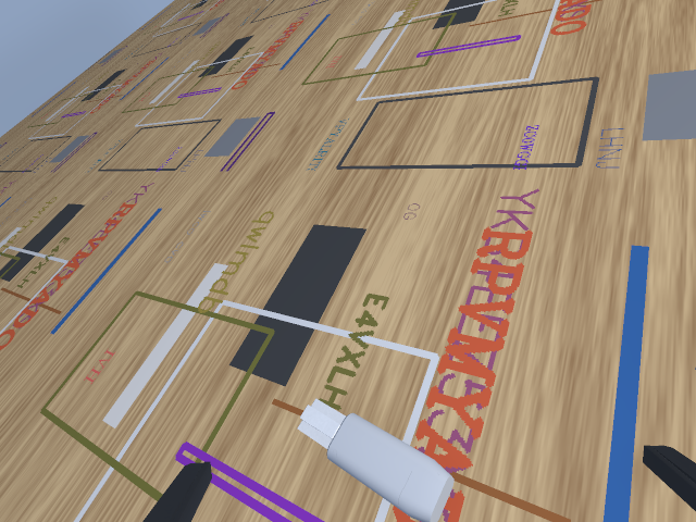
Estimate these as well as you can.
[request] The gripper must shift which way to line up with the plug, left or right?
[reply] Left
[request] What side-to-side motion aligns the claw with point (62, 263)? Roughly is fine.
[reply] Left 23 centimetres
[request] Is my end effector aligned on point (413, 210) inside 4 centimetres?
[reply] No
